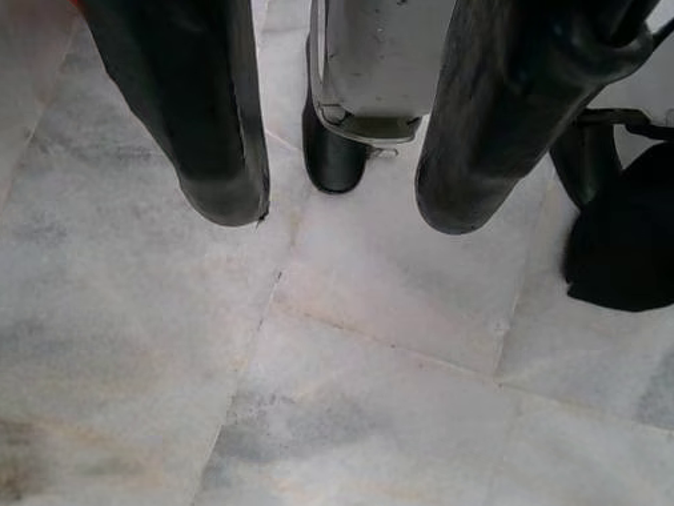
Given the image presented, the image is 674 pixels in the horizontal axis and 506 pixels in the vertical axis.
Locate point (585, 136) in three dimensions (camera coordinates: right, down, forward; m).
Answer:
(0.289, -0.136, 0.615)

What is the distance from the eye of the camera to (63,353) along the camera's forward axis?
1.973 feet

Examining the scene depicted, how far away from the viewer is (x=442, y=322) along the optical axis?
624 millimetres

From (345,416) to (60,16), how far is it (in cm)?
56.7

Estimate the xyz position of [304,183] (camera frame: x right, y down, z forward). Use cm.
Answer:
(-3.8, -8.2, 61.9)

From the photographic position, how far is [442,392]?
0.624 metres

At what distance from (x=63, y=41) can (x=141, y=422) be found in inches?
17.60

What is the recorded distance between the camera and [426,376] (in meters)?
0.622

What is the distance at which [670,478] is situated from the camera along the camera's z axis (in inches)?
25.01

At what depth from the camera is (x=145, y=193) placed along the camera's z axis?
608mm

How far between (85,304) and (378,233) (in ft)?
1.141

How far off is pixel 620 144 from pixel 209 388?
1.811ft

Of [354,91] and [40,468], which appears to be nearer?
[354,91]

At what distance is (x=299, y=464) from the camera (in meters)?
0.615

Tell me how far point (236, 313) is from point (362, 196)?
0.201m

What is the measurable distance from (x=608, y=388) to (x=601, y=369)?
24 millimetres

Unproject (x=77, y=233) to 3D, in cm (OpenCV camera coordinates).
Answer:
(-29.8, -2.2, 60.3)

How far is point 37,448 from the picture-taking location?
23.50 inches

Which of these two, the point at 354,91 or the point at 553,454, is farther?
the point at 553,454

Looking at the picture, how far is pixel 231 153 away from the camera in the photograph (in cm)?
7.4

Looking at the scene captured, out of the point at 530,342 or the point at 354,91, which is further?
the point at 530,342
